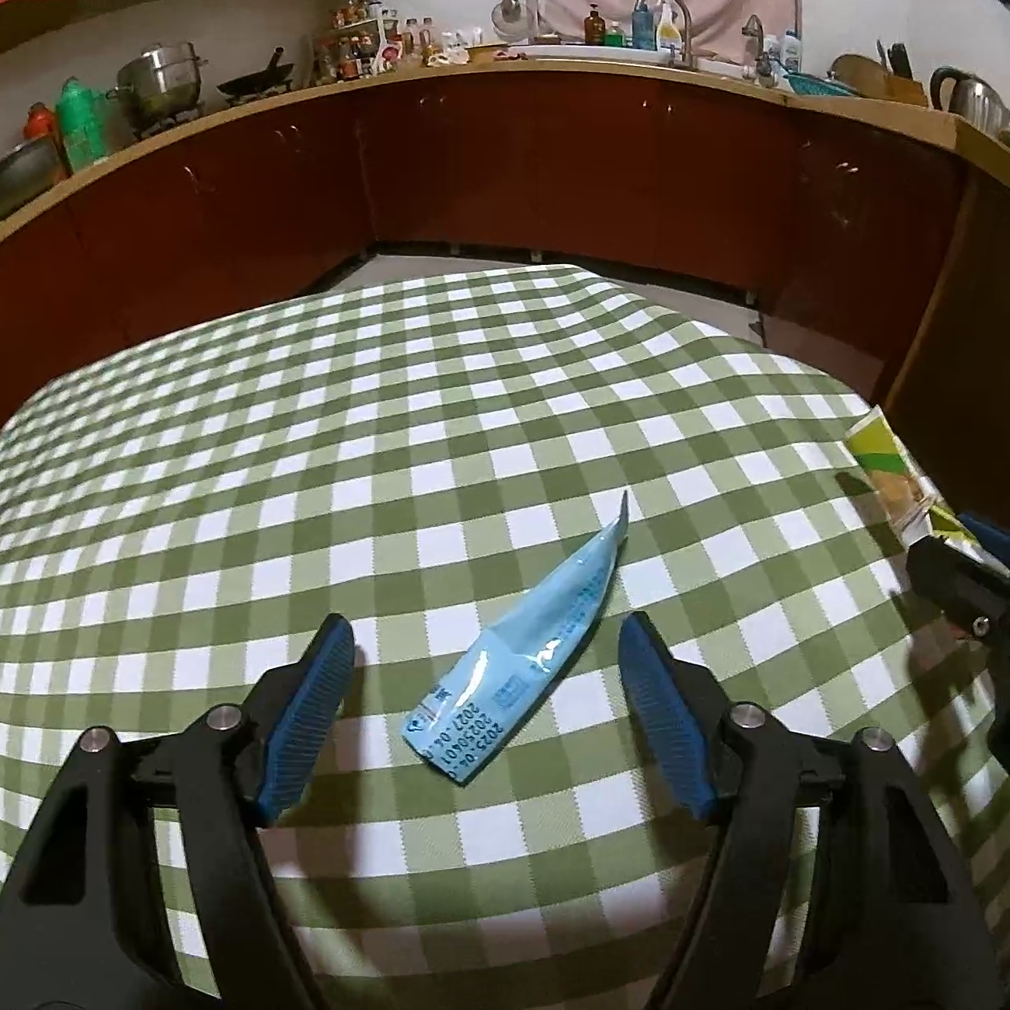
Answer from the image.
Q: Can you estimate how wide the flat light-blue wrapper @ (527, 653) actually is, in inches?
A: 0.8 in
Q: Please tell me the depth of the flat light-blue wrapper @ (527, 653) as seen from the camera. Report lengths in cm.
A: 11.5 cm
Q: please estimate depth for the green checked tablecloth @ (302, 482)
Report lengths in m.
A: 0.173 m
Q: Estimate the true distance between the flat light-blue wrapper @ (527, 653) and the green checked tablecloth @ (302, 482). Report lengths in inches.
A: 4.3 in
